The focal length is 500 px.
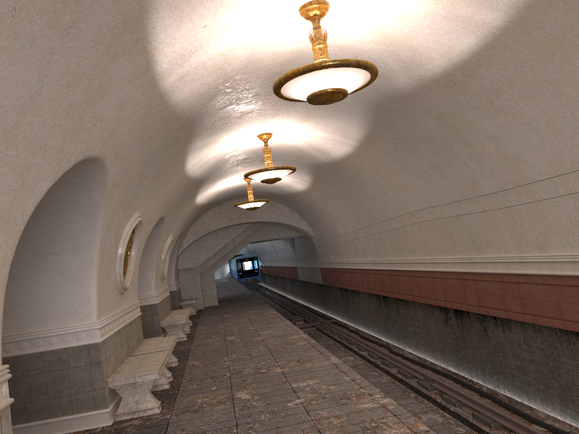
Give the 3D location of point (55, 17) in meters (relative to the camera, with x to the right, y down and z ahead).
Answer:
(-1.28, -1.09, 2.75)

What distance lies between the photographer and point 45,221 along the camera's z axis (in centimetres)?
566

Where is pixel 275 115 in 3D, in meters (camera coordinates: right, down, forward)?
(-0.23, -1.70, 8.39)

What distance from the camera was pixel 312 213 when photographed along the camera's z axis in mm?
17294

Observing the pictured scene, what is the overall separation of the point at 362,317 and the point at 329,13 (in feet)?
38.3

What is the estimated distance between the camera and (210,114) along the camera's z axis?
23.0ft

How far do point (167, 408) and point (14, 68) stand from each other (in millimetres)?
4817

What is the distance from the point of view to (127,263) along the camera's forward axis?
809cm

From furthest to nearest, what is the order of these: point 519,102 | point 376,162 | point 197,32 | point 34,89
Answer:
point 376,162
point 519,102
point 197,32
point 34,89

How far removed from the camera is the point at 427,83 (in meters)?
6.22

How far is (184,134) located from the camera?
707cm

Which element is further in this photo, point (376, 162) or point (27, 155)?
point (376, 162)

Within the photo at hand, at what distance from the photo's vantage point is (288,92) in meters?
4.75

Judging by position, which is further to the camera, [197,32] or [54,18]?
[197,32]

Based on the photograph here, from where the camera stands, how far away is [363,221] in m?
13.0

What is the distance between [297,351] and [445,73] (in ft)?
17.1

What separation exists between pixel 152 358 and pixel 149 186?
2.52 meters

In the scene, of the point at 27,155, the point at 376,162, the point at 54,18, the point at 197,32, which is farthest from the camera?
the point at 376,162

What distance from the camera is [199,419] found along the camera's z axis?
222 inches

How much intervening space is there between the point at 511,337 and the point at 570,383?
1231 mm

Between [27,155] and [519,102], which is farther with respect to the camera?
[519,102]

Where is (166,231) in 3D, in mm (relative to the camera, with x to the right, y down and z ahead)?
(-3017, 354, 12302)

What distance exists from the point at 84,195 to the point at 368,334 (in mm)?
10910
